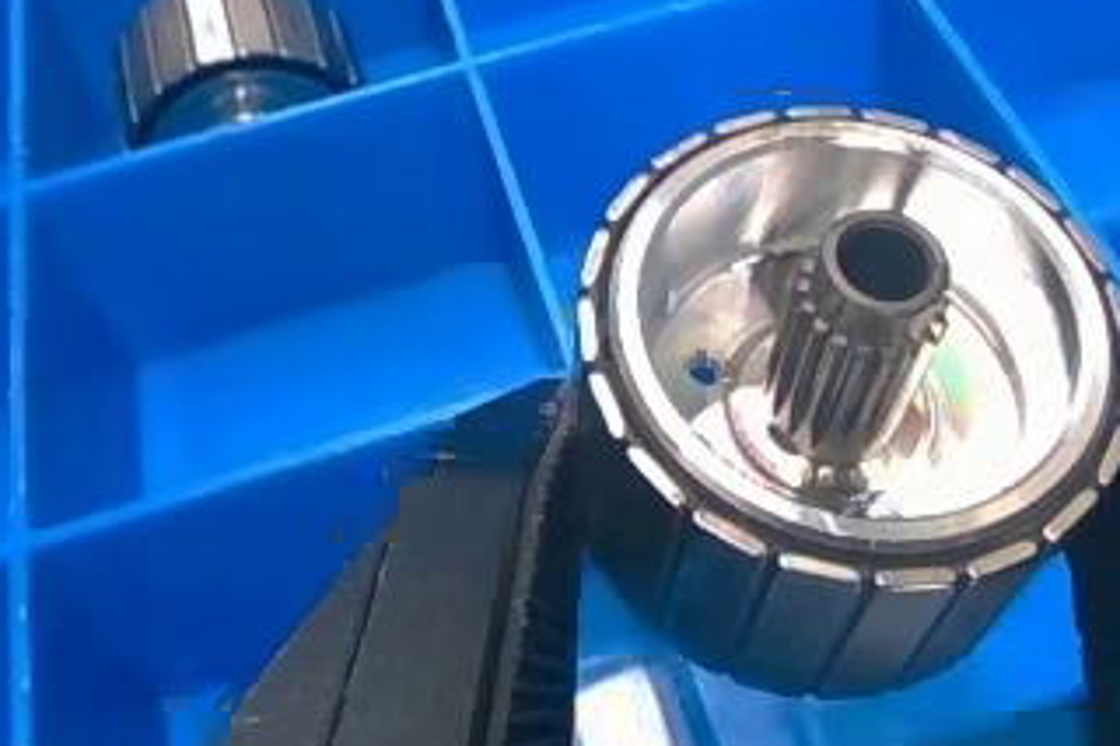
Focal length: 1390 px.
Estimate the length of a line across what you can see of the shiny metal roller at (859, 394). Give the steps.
Actual size ≈ 4.0 cm
Opposite edges: (859, 113), (859, 691)
Size in pixels = 691 - 113 = 578 px
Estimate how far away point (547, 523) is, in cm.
8.1
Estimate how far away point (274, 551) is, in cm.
13.6
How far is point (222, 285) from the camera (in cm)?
17.7
